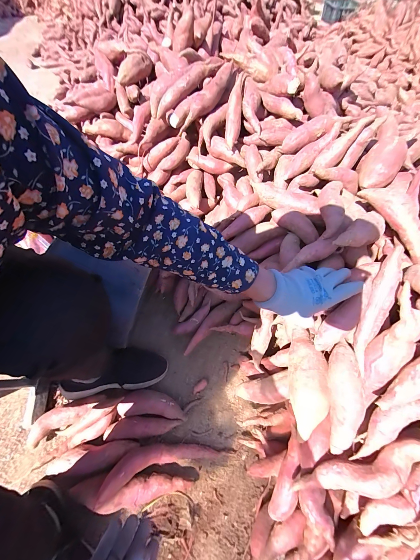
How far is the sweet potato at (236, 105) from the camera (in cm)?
57.0
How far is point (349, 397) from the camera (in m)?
0.324
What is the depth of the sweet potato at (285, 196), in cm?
47.9
